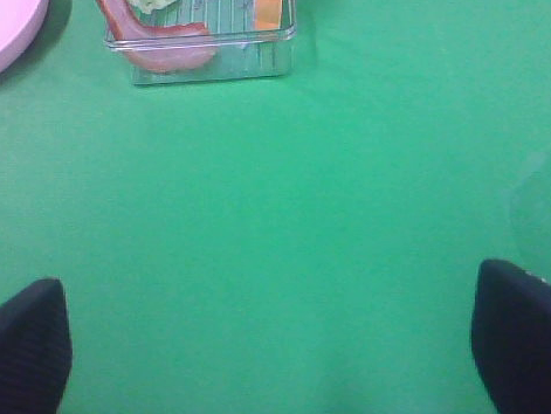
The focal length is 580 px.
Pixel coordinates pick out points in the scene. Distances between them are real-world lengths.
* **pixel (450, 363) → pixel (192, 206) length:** 176 mm
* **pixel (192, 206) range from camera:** 375 mm
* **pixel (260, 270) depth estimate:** 351 mm
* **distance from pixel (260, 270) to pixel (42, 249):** 137 mm
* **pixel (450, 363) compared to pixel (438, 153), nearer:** Pixel (450, 363)
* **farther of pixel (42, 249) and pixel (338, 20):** Pixel (338, 20)
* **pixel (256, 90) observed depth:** 420 mm
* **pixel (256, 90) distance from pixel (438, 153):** 134 mm
